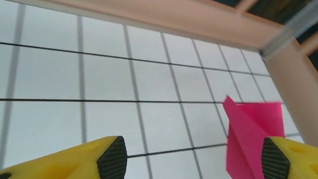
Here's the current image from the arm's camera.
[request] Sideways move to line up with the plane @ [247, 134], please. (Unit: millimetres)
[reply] 66 millimetres to the right.
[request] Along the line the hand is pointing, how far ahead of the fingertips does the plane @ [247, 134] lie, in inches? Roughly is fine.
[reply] 6 inches.
